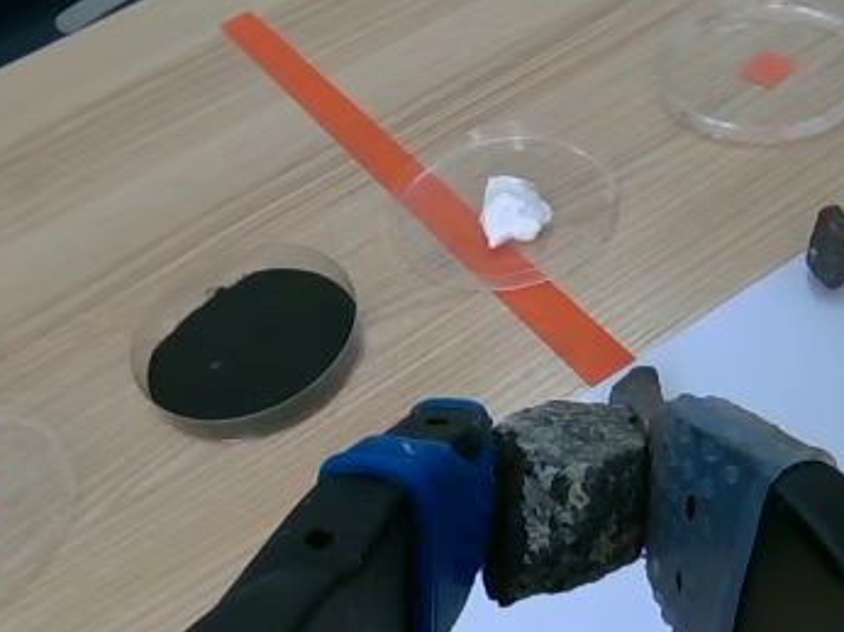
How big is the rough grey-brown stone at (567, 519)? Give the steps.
Real span: about 3.0 cm
Edges: (563, 590), (575, 400)
Span in the image = sqrt((575 - 563)^2 + (590 - 400)^2) = 190 px
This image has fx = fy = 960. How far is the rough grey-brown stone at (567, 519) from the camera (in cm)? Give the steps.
Distance from the camera = focal length * real span / span in the image = 960 * 3.0 / 190 = 15.2 cm
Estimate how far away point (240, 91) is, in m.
0.479
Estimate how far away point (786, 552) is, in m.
0.110
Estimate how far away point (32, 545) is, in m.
0.337
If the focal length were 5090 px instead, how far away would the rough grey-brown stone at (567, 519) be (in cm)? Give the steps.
Distance from the camera = focal length * real span / span in the image = 5090 * 3.0 / 190 = 80.4 cm
